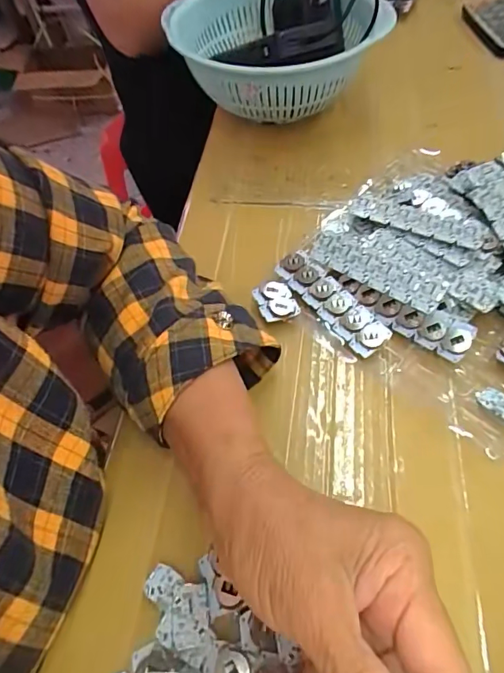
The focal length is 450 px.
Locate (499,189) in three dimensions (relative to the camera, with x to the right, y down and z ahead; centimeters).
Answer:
(20.6, -12.2, 36.4)

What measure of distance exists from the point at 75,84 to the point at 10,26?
30.6cm

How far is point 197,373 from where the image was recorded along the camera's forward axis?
0.260 m

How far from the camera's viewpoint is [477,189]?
1.209ft

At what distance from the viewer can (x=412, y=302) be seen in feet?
1.093

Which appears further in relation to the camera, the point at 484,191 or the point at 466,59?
the point at 466,59

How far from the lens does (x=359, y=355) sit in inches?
13.03

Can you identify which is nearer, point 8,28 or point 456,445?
point 456,445

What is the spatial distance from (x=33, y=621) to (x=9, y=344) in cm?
13.1

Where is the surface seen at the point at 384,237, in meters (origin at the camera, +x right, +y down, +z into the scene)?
(0.109, -0.082, 0.367)

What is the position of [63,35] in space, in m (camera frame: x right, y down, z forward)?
(-0.746, -1.188, 1.759)

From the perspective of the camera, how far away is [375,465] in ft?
0.972

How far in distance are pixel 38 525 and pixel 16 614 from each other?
0.122ft

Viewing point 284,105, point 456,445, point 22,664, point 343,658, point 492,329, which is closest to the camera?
point 343,658

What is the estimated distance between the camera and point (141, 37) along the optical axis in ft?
2.006

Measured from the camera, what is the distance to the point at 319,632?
0.559 ft

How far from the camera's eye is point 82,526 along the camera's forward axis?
0.257 m

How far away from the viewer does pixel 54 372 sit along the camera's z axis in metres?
0.249

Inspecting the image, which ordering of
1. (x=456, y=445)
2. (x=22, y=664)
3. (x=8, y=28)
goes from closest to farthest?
(x=22, y=664) → (x=456, y=445) → (x=8, y=28)

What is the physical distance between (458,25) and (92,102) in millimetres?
1543

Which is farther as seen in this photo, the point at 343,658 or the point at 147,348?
the point at 147,348

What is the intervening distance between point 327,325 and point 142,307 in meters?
0.138

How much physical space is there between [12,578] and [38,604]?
0.026 m
